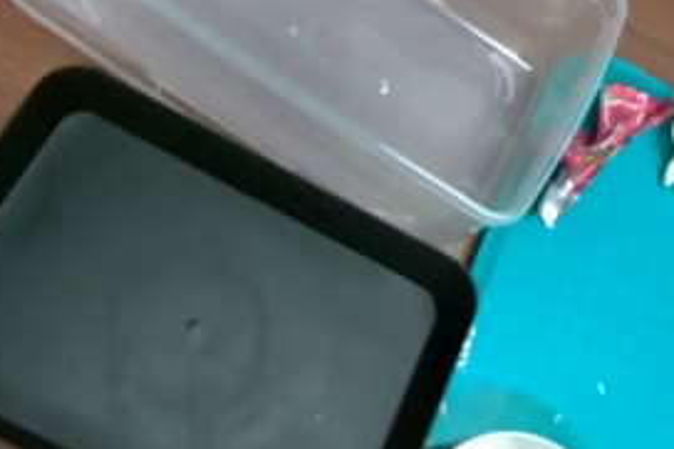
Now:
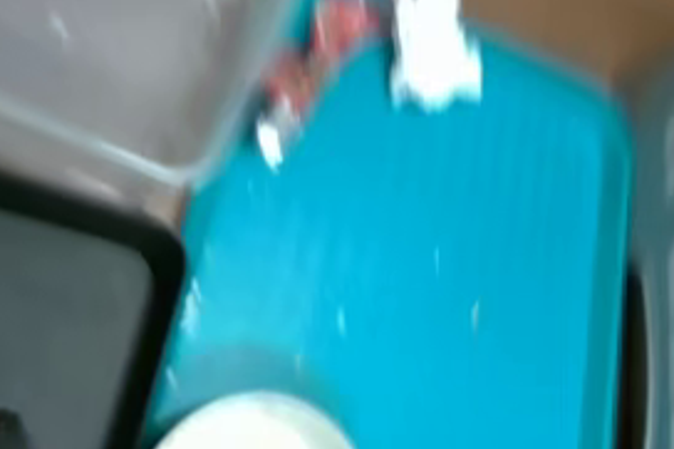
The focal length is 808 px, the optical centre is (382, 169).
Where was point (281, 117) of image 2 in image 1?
[564, 191]
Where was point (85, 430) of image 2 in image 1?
[367, 439]
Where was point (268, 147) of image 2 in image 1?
[549, 217]
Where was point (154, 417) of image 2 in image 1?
[430, 441]
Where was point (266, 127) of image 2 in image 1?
[551, 198]
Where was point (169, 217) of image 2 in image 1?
[462, 261]
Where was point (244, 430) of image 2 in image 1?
out of view
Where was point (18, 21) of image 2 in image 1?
[352, 79]
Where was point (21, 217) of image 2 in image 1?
[337, 242]
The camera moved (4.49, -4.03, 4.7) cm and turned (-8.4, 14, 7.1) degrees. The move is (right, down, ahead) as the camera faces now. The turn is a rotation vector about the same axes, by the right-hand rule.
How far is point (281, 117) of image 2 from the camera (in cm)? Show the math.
Same point in image 1: (564, 191)
Lens distortion: small
Without the rotation = (564, 191) rotated by (8.4, -14, -7.1) degrees = (358, 62)
Parallax in x = 358 - 281 = 77 px
Pixels from centre = 358 - 382 = -24 px
Depth = (focal length * move right - pixels from centre * move ahead) / parallax = (808 * 4.49 - (-24) * 4.7) / 77 = (3627.92 - (-112.8)) / 77 = 3740.72 / 77 = 48.6 cm
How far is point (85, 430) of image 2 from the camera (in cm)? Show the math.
Same point in image 1: (367, 439)
Lens distortion: small
Without the rotation = (367, 439) rotated by (8.4, -14, -7.1) degrees = (196, 330)
Parallax in x = 196 - 85 = 111 px
Pixels from centre = 196 - 382 = -186 px
Depth = (focal length * move right - pixels from centre * move ahead) / parallax = (808 * 4.49 - (-186) * 4.7) / 111 = (3627.92 - (-874.2)) / 111 = 4502.12 / 111 = 40.6 cm
